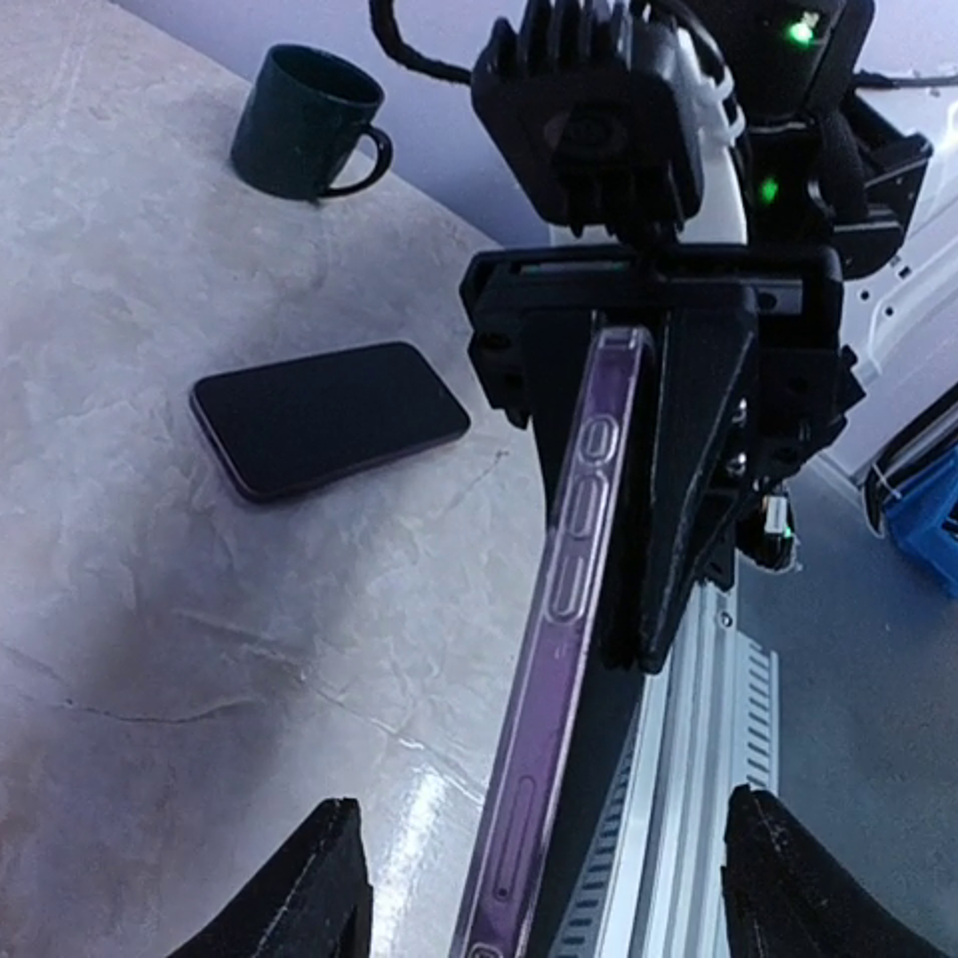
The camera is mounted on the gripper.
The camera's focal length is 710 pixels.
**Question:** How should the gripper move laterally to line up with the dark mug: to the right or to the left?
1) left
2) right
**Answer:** 1

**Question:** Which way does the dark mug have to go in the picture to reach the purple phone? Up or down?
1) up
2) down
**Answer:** 2

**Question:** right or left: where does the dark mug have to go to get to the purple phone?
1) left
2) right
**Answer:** 2

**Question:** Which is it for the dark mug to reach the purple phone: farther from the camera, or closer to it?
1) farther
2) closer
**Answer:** 2

